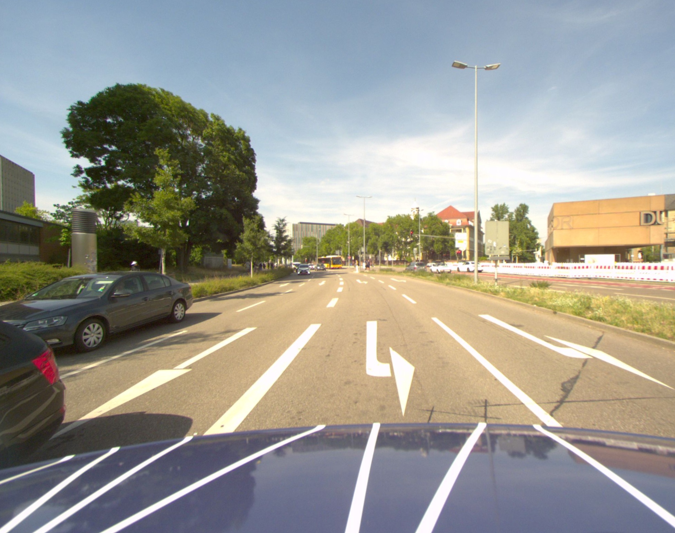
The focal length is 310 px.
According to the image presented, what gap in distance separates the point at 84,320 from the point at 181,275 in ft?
84.3

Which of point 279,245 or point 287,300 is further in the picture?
point 279,245

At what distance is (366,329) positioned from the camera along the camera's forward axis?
765cm

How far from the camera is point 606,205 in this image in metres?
28.1

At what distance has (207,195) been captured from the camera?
38284 millimetres

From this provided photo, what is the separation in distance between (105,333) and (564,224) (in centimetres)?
3730

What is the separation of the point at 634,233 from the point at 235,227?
39403mm

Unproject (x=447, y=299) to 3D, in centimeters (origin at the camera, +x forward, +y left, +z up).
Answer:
(1235, -460, -136)

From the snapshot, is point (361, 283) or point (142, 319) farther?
point (361, 283)

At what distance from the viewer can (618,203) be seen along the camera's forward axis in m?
27.6

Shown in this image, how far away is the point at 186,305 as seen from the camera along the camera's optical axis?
9523 millimetres

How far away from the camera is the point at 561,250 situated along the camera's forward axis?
3322cm

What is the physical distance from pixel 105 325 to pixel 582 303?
1267 centimetres

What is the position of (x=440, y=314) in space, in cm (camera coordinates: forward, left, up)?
(910, -317, -145)

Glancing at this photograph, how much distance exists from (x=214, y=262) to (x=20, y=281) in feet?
117

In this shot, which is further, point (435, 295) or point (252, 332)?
point (435, 295)

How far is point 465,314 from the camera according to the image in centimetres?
901

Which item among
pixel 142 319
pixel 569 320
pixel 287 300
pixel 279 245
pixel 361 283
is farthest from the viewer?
pixel 279 245

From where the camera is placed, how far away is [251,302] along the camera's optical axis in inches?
566

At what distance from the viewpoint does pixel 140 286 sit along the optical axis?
8135 millimetres

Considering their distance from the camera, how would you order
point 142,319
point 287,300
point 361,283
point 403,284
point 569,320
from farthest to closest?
point 361,283
point 403,284
point 287,300
point 142,319
point 569,320

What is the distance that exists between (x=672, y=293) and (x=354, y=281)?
19.5 meters

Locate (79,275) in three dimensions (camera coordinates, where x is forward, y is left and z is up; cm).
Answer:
(1704, 1236, -45)
